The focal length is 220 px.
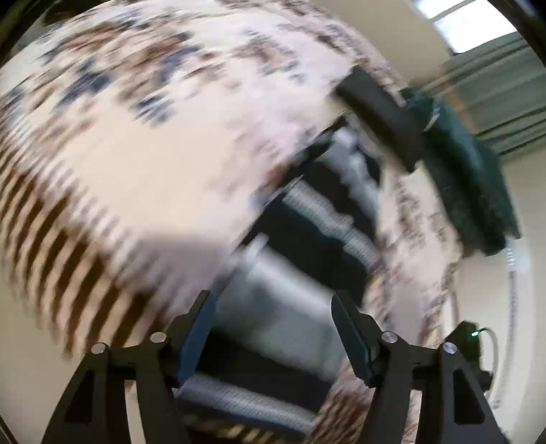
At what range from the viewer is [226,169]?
28.8 centimetres

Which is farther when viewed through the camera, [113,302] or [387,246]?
[387,246]

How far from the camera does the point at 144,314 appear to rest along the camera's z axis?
7.53 inches

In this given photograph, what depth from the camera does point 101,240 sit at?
18.7 cm

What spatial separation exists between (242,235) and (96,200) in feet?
0.62

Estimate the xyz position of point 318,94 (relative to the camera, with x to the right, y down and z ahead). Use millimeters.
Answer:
(107, -303, 453)

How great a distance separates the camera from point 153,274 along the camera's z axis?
0.21m

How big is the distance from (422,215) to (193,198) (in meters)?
0.68

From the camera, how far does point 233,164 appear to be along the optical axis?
0.29 m

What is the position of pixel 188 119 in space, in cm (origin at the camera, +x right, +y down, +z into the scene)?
(-11.9, -14.8, 27.4)

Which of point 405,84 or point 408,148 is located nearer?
point 408,148

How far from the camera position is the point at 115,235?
0.20 metres

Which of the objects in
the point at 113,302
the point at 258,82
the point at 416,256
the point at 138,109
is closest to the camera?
the point at 113,302

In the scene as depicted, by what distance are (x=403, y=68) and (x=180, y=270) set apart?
1765mm

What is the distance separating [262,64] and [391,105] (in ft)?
1.22

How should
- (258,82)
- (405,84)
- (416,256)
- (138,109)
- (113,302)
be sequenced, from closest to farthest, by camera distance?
(113,302) → (138,109) → (258,82) → (416,256) → (405,84)

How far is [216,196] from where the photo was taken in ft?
0.90

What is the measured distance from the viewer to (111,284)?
0.598 ft

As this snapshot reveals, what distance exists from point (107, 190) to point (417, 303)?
705 millimetres

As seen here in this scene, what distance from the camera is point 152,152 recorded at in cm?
23.7

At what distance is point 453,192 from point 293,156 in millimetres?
791

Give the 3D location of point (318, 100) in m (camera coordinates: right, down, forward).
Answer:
(0.103, -0.278, 0.443)

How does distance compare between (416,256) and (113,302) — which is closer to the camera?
(113,302)
